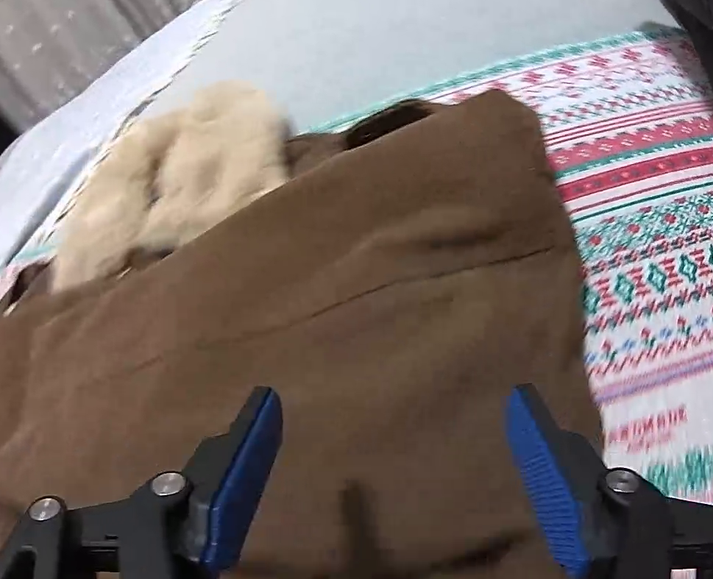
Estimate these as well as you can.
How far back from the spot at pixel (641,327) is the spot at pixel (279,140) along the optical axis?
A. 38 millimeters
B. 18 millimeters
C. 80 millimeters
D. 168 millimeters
D.
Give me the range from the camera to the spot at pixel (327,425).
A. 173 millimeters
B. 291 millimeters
A.
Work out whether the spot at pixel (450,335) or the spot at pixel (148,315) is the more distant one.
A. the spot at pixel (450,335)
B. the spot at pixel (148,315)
B.
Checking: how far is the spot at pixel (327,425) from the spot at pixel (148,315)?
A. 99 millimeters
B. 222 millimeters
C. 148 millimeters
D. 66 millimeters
C.
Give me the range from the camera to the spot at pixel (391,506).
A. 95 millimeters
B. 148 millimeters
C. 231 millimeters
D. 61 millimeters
B.
